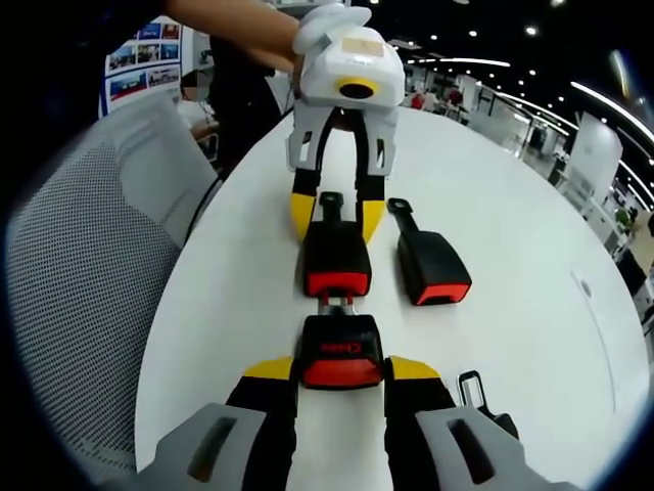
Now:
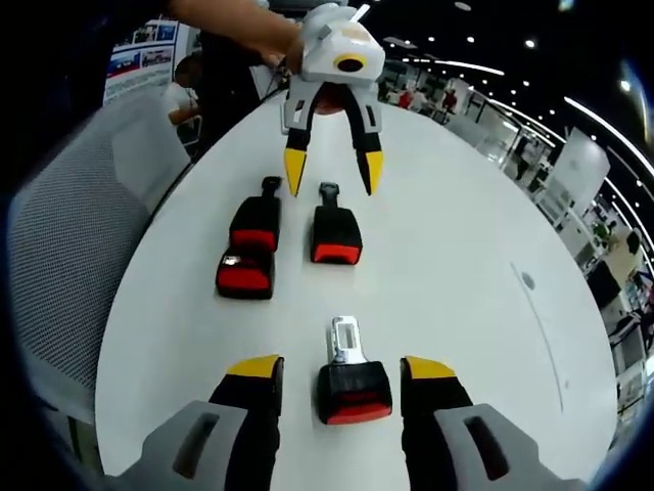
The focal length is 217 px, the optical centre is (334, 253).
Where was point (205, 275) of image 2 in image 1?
[274, 336]
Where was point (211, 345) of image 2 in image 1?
[303, 431]
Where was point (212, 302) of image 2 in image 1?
hidden
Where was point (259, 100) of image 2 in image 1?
[280, 115]
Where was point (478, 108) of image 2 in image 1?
[489, 103]
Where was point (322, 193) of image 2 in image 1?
[393, 213]
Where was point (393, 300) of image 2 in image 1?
[494, 335]
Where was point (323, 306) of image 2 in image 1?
[433, 358]
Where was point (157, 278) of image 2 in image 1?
[202, 341]
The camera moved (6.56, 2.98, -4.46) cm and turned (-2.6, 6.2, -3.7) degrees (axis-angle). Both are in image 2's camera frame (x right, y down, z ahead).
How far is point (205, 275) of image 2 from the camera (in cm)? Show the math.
Match in image 1: (274, 336)
Lens distortion: too large to triangulate
Depth ≈ 19.2 cm
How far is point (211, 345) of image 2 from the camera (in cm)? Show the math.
Match in image 1: (303, 431)
Lens distortion: too large to triangulate
Depth ≈ 15.0 cm
